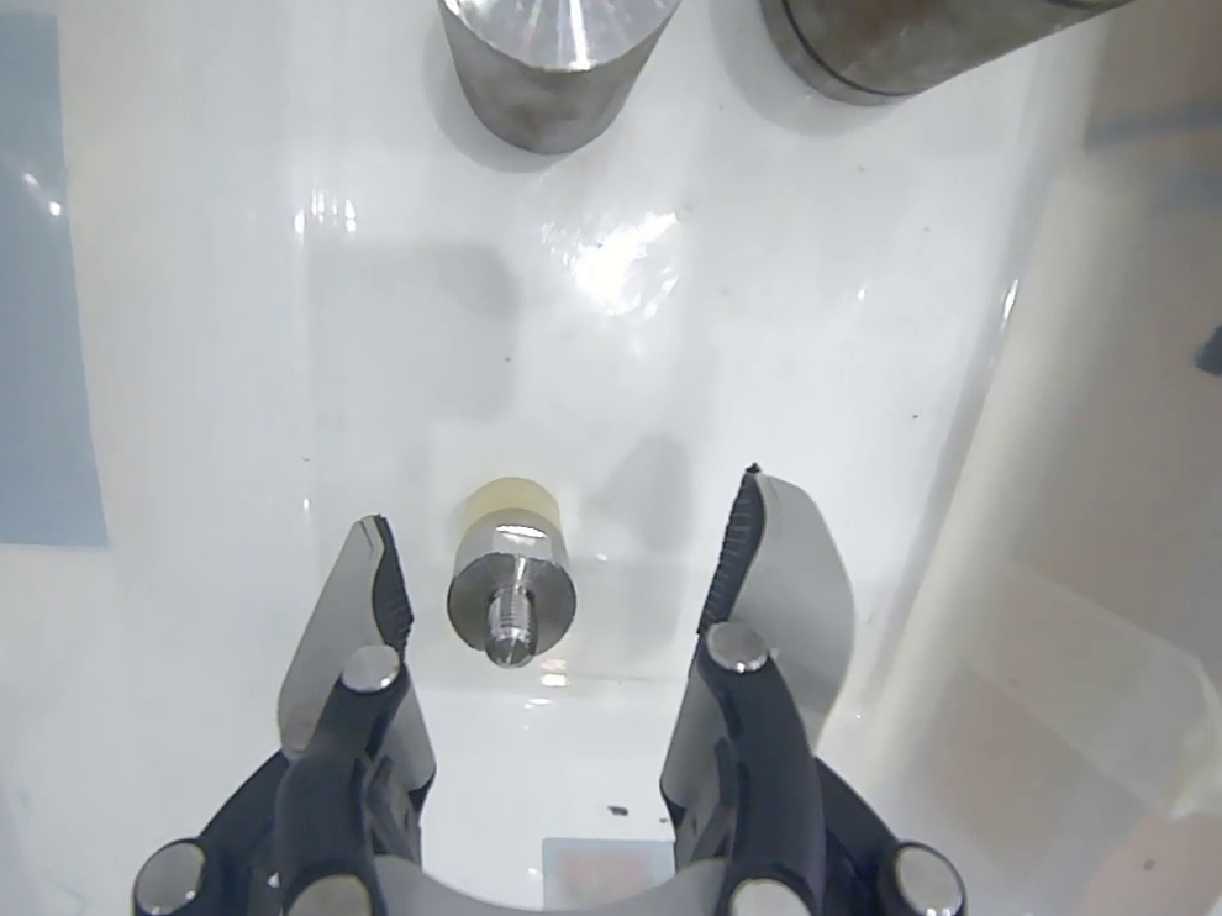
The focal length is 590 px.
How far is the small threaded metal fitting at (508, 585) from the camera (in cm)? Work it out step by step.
True span ≈ 2.4 cm
Edge pixels: (447, 600), (568, 571)
Apparent span = sqrt((568 - 447)^2 + (600 - 571)^2) = 124 px
Depth = focal length * true span / apparent span = 590 * 2.4 / 124 = 11.4 cm
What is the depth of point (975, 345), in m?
0.146
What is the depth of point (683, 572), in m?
0.165
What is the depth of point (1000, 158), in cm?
13.1
